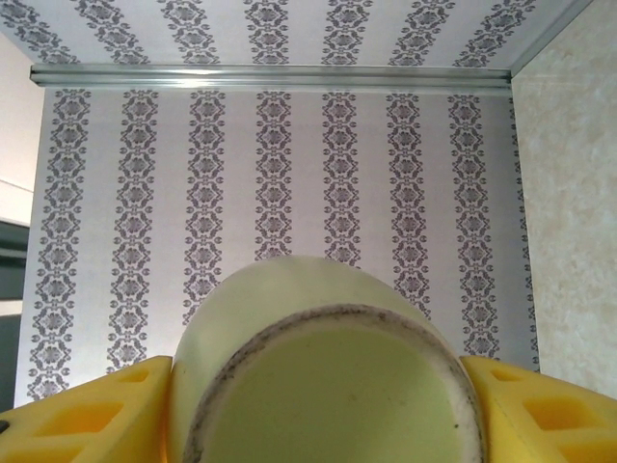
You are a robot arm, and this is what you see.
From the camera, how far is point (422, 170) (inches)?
30.6 in
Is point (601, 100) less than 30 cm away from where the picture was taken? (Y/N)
N
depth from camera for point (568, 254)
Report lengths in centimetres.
59.3 cm
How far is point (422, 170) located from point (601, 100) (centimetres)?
31.1 cm
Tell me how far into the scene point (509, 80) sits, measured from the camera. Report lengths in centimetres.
78.1 cm
